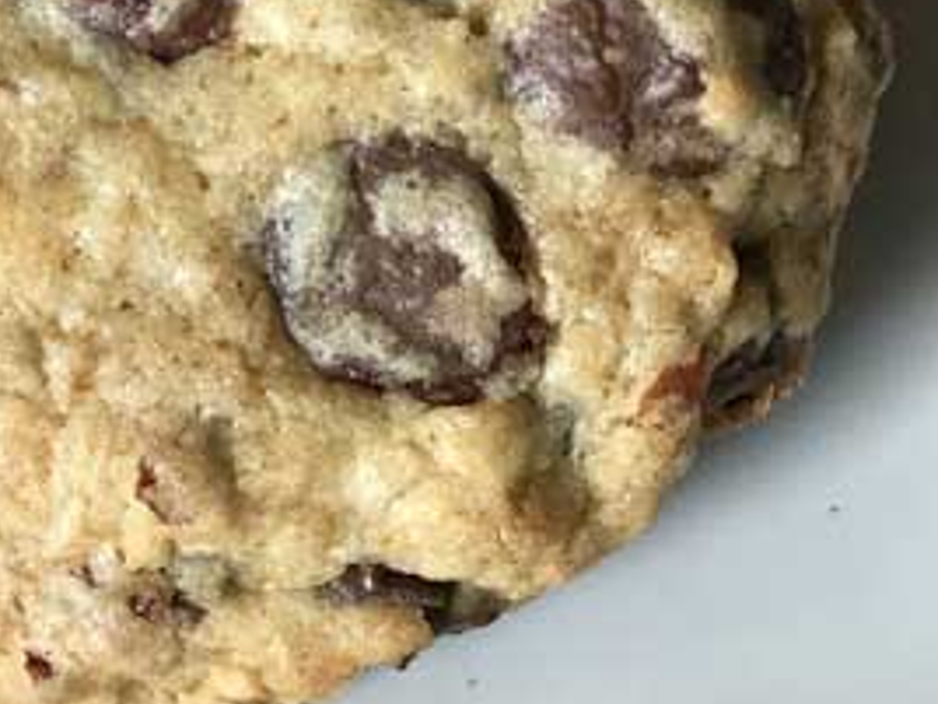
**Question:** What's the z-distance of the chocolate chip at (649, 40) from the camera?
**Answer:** 10.1 inches

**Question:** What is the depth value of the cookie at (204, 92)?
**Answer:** 10.3 inches

